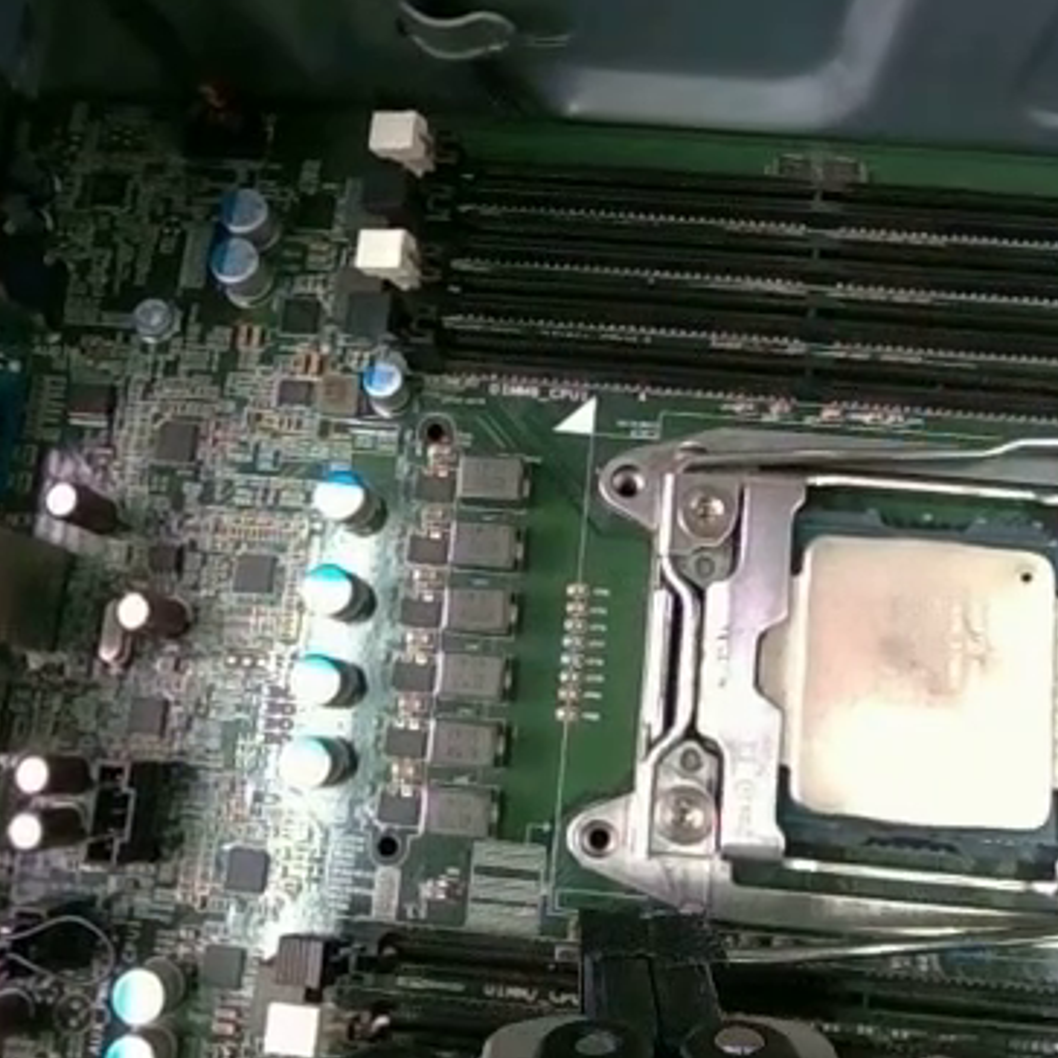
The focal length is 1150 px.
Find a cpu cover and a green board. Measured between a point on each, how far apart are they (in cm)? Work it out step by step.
Cpu cover: at (710, 646), depth ≈ 17.5 cm
Green board: at (228, 382), depth ≈ 19.2 cm
Difference across the image ≈ 8.9 cm
Depth difference = 19.2 - 17.5 = 1.7 cm
Total distance = sqrt(difference across the image^2 + depth difference^2) = sqrt(8.9^2 + 1.7^2) = 9.1 cm
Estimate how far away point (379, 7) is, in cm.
17.5
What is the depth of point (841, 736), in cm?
17.0
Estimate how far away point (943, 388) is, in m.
0.185
